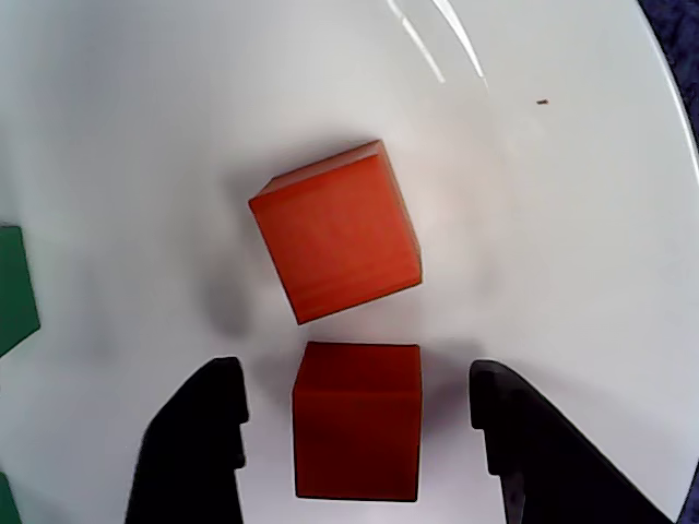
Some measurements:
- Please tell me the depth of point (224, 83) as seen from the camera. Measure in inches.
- Somewhere near 3.8 inches.
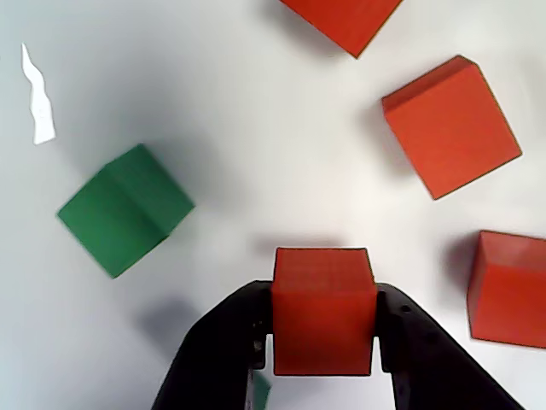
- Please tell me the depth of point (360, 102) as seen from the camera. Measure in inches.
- Somewhere near 4.0 inches.
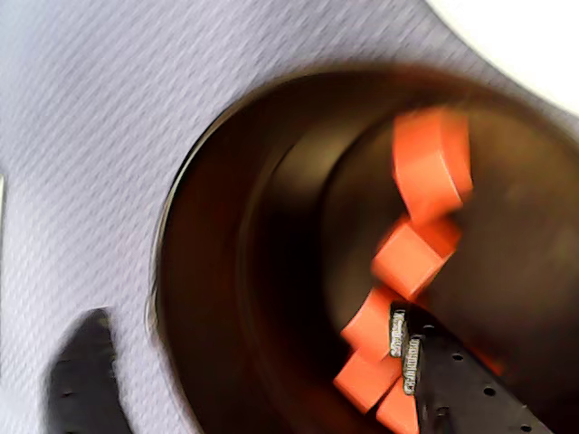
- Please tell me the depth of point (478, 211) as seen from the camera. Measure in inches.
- Somewhere near 7.1 inches.
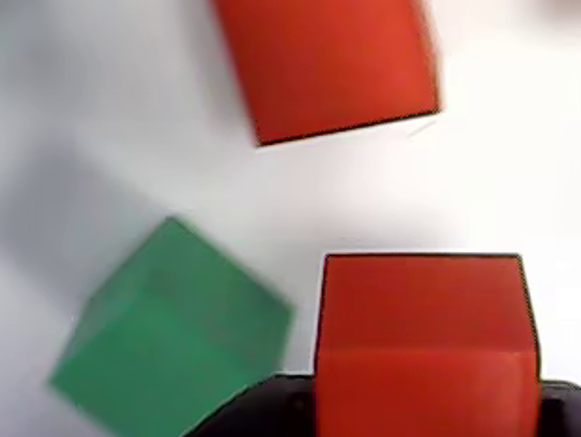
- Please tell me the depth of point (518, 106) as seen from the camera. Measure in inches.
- Somewhere near 4.7 inches.
